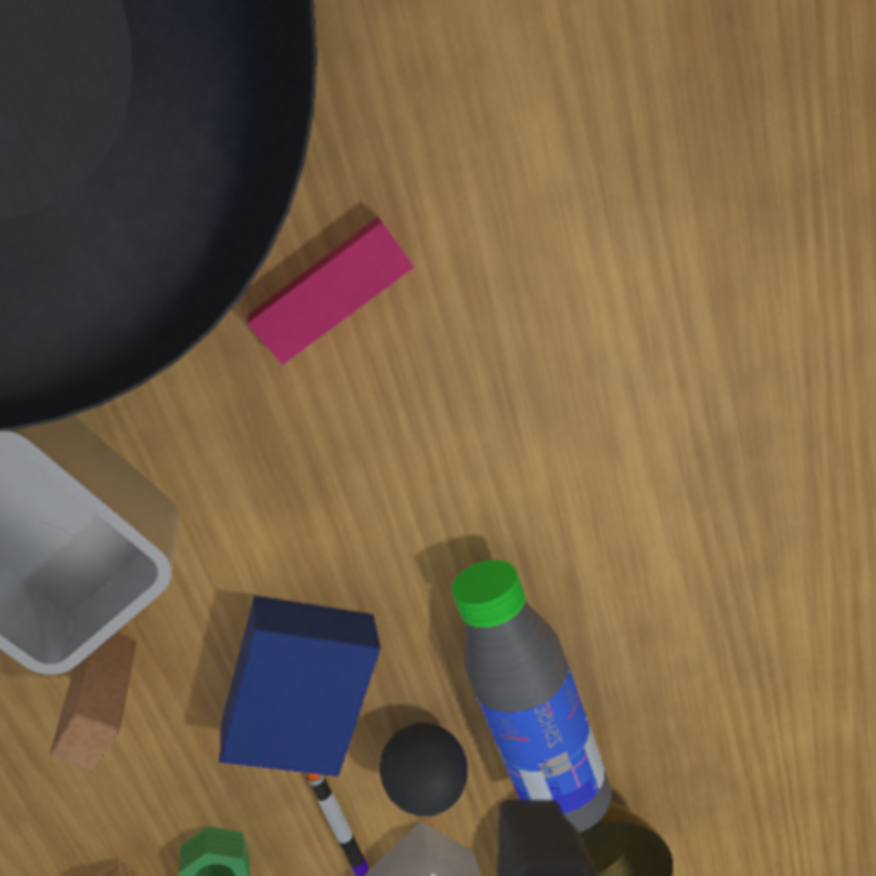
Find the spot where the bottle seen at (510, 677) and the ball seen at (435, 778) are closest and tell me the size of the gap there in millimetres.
15 millimetres.
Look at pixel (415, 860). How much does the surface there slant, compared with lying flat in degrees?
90 degrees.
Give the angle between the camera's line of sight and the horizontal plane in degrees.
64 degrees.
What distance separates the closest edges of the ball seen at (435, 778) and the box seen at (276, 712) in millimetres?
20 millimetres.
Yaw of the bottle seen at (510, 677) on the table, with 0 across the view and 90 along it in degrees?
71 degrees.
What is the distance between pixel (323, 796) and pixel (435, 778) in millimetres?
69 millimetres.
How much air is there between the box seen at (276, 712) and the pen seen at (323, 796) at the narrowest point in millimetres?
9 millimetres.
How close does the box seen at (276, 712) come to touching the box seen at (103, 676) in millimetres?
47 millimetres.
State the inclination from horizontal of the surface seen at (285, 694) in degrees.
0 degrees.
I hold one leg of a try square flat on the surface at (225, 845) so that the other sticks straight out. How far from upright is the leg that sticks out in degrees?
89 degrees.
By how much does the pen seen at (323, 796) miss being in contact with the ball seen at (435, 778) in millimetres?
31 millimetres.
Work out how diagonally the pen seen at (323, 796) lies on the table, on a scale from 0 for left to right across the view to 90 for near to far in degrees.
73 degrees.
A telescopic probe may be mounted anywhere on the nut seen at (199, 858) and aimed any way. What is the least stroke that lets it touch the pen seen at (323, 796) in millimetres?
44 millimetres.
